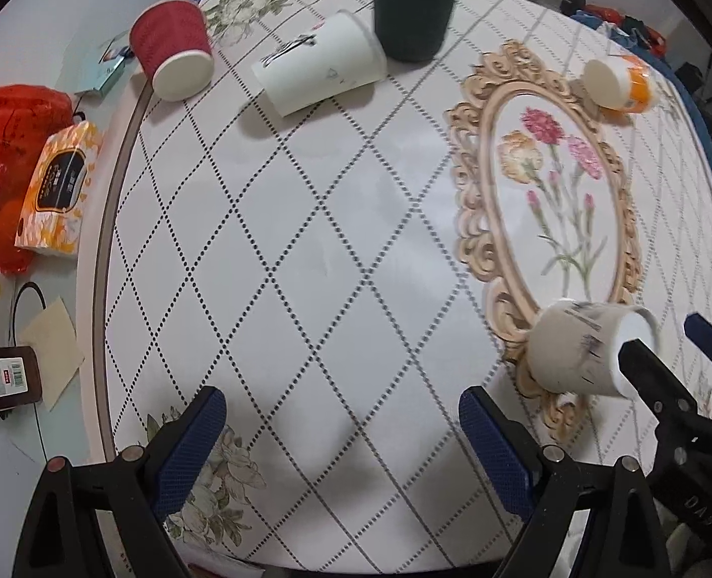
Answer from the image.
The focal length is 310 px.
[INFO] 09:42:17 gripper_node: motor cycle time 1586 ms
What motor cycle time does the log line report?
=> The log line reports a motor cycle time of 1586 ms.
What's the camera's distance to point 426,339?
=> 21.3 centimeters
Can you tell how far the white paper cup at 318,69 is from the camera?
=> 18.3 centimeters
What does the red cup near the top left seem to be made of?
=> It seems to be made of paper.
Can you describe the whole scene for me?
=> A camera looks down on a table with a decorated white covering, where several cups are scattered, some lying on their sides. Two black gripper fingers reach in from the bottom edge. Off to the left of the table are a bright red-orange bag, an orange and white patterned package and some other items.
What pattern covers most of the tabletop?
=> A diamond grid of dotted lines
depth of point 100,145
=> 21.6 centimeters
Estimate, in the real 3D scene, the distance from the white paper cup at 318,69 to point 100,145.
=> 24.3 centimeters
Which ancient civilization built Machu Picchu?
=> Machu Picchu was built by the Inca civilization in the 15th century.
